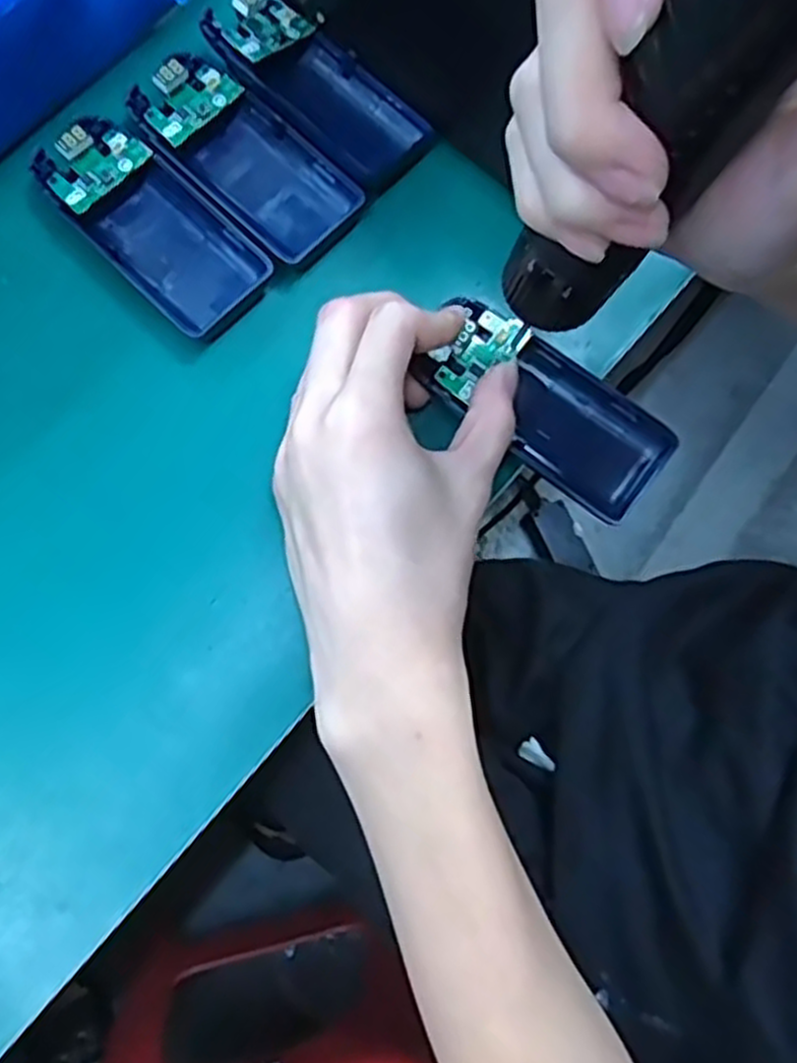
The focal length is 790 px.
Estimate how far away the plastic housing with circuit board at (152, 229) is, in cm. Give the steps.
Endpoints: (57, 135), (245, 312)
True size ≈ 10.3 cm
Size in pixels = √((245 - 57)² + (312 - 135)²) = 258 px
Distance from the camera = focal length × true size / size in pixels = 790 × 10.3 / 258 = 31.5 cm
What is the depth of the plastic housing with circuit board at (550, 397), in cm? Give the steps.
Endpoints: (448, 303), (666, 462)
True size ≈ 10.4 cm
Size in pixels = √((666 - 448)² + (462 - 303)²) = 270 px
Distance from the camera = focal length × true size / size in pixels = 790 × 10.4 / 270 = 30.4 cm
